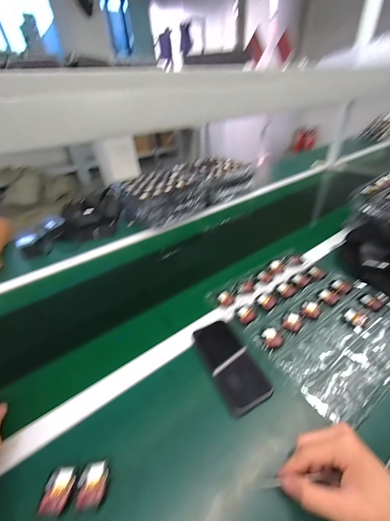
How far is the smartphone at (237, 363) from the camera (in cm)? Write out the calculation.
Edge pixels: (203, 327), (256, 406)
Real size across the view ≈ 17.0 cm
Size in the image = √((256 - 203)² + (406 - 327)²) = 95 px
Focal length ≈ 230 px
Distance = focal length · real size / size in the image = 230 · 17.0 / 95 = 41.2 cm
